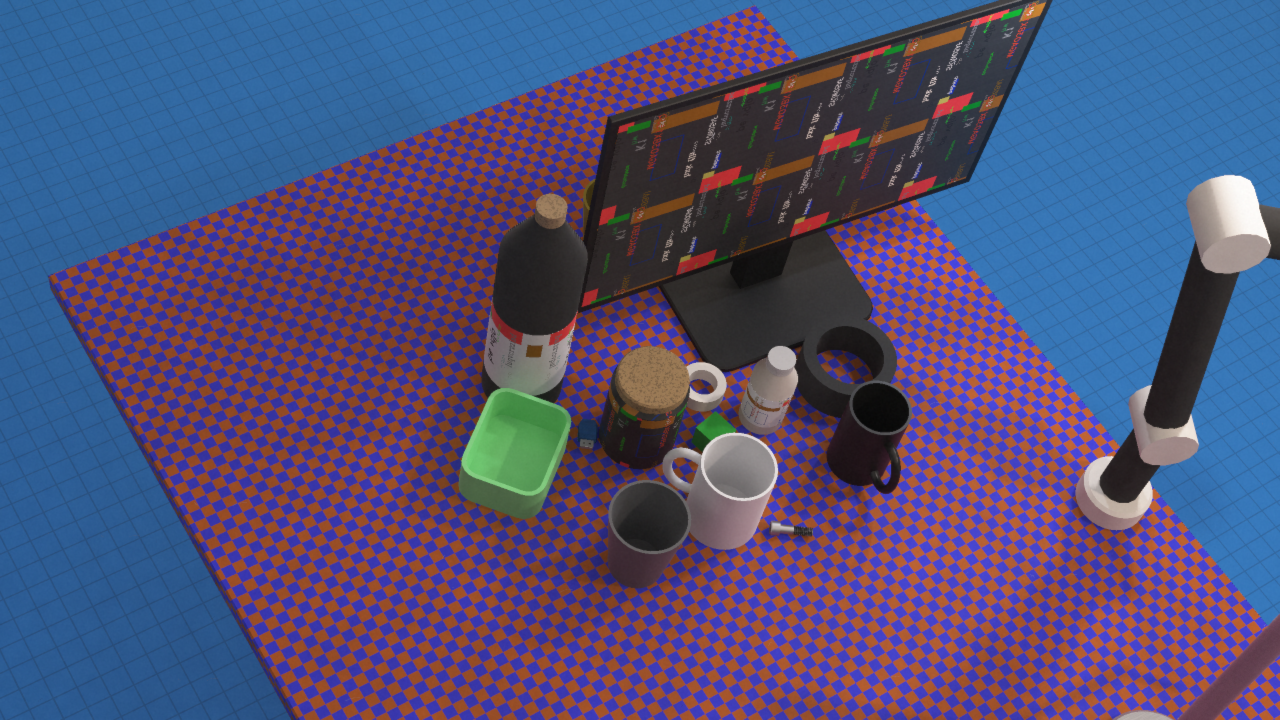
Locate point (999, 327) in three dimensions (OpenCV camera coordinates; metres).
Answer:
(0.415, -0.038, 2.206)

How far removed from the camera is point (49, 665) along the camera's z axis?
2.568 meters

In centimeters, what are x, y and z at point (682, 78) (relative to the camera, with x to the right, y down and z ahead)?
(5.2, -34.5, 234.6)

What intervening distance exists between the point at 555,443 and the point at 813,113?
0.443m

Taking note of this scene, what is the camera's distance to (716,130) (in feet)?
6.075

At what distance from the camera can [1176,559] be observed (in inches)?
81.45

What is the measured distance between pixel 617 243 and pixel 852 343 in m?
0.345

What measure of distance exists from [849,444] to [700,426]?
0.159m

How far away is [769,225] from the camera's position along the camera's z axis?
205.8 centimetres

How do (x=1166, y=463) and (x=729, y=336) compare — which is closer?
(x=1166, y=463)

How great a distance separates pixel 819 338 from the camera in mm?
2102

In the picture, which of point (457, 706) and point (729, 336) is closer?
point (457, 706)

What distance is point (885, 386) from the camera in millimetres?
2011

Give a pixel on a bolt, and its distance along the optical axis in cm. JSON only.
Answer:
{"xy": [788, 529], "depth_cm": 200.6}

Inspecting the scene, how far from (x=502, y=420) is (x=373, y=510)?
174 millimetres

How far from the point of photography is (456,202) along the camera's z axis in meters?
2.192

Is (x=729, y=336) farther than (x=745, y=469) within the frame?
Yes

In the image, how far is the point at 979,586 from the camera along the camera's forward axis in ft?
6.612
